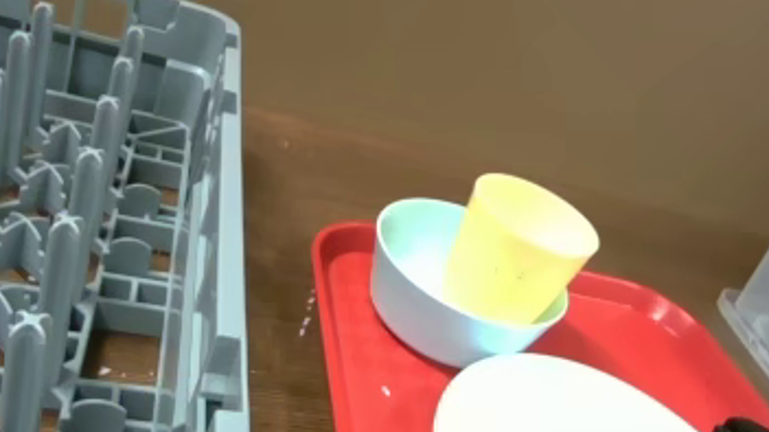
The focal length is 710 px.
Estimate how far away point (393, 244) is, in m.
0.415
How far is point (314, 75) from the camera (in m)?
0.614
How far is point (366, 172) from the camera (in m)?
0.585
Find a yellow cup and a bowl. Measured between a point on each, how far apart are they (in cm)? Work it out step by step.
Yellow cup: pixel (526, 240), depth: about 36.7 cm
Bowl: pixel (439, 330), depth: about 37.8 cm
Difference in the image plane: about 6.5 cm
Depth difference = 37.8 - 36.7 = 1.1 cm
Straight-line distance = sqrt(difference in the image plane^2 + depth difference^2) = sqrt(6.5^2 + 1.1^2) = 6.6 cm
